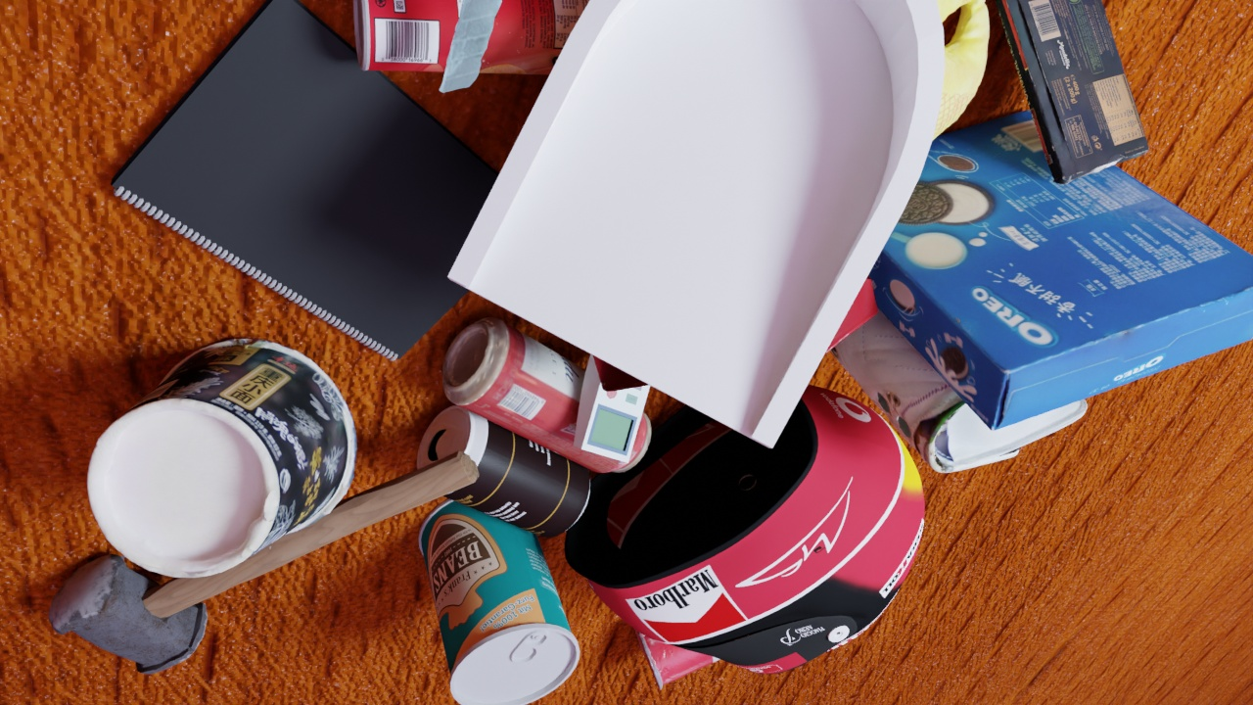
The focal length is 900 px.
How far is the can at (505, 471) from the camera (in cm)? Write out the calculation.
Edges: (422, 437), (582, 514)
Actual size: about 13.8 cm
Apparent size = sqrt((582 - 422)^2 + (514 - 437)^2) = 178 px
Depth = focal length * actual size / apparent size = 900 * 13.8 / 178 = 69.8 cm
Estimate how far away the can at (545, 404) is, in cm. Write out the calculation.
Edges: (447, 348), (646, 444)
Actual size: about 16.5 cm
Apparent size = sqrt((646 - 447)^2 + (444 - 348)^2) = 221 px
Depth = focal length * actual size / apparent size = 900 * 16.5 / 221 = 67.2 cm
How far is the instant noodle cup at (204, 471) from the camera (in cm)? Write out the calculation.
Edges: (97, 524), (338, 390)
Actual size: about 16.8 cm
Apparent size = sqrt((338 - 97)^2 + (524 - 390)^2) = 276 px
Depth = focal length * actual size / apparent size = 900 * 16.8 / 276 = 54.8 cm
